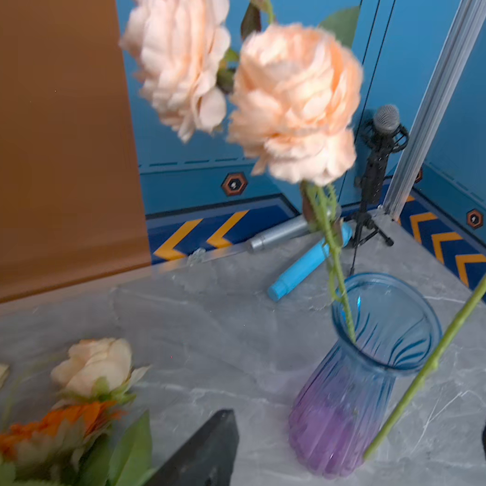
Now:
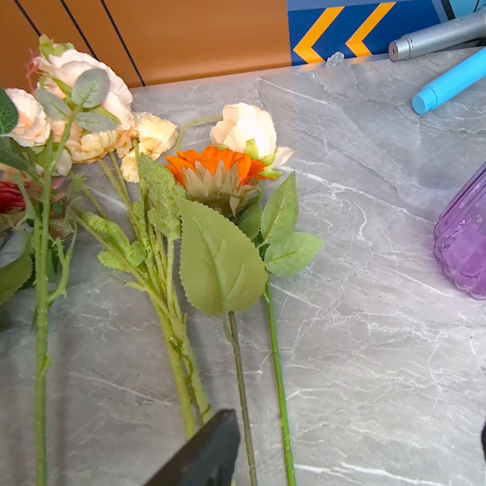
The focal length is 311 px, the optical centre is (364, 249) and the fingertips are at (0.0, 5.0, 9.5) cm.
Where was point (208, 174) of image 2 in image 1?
[47, 438]
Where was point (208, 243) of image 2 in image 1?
out of view
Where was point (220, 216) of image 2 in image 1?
out of view
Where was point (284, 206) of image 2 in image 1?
[136, 446]
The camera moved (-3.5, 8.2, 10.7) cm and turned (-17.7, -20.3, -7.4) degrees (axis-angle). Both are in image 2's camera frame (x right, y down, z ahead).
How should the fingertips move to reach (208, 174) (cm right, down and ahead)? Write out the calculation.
In image 1: (47, 438)
Lens distortion: small, but non-square pixels can throw off triangulation
Estimated depth ≈ 26.1 cm
Right of the camera ≈ -13.1 cm
Down from the camera ≈ -5.9 cm
From the fingertips = (right, down, depth) - fingertips = (-13.1, -5.9, 26.1) - (0.0, 5.0, 9.5) = (-13.1, -10.9, 16.6) cm
Between the fingers? no
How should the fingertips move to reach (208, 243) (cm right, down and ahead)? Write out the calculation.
In image 1: out of view, so can't triangulate
Estimated depth ≈ 25.1 cm
Right of the camera = (x - centre x) · depth / focal length = (208 - 364) · 25.1 / 311 = -12.6 cm
Down from the camera = (y - centre y) · depth / focal length = (243 - 249) · 25.1 / 311 = -0.5 cm
From the fingertips = (right, down, depth) - fingertips = (-12.6, -0.5, 25.1) - (0.0, 5.0, 9.5) = (-12.6, -5.5, 15.6) cm
Between the fingers? no
